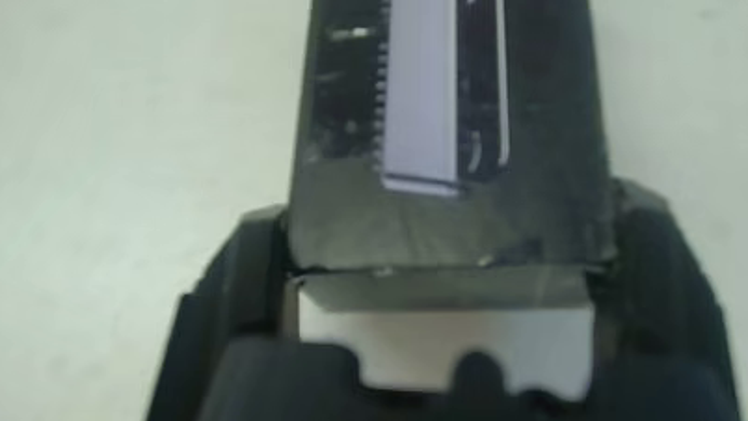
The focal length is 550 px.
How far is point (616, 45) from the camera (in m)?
0.174
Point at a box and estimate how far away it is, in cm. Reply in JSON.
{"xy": [453, 187], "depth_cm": 9.0}
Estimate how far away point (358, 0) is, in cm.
10.6
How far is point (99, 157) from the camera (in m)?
0.153
